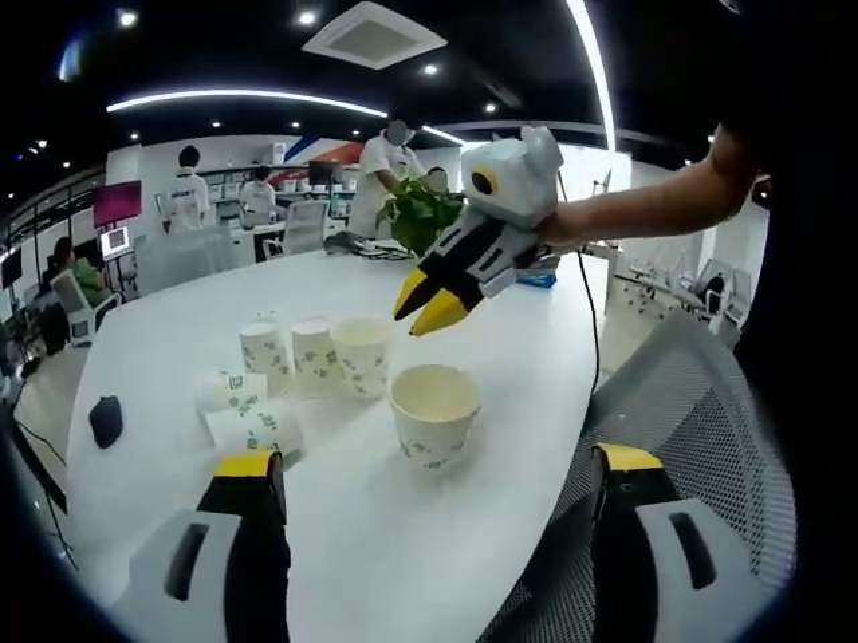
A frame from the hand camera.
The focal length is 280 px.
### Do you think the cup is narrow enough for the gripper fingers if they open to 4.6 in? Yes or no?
Yes.

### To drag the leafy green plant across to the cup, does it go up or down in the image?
Down.

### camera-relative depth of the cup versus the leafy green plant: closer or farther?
Closer.

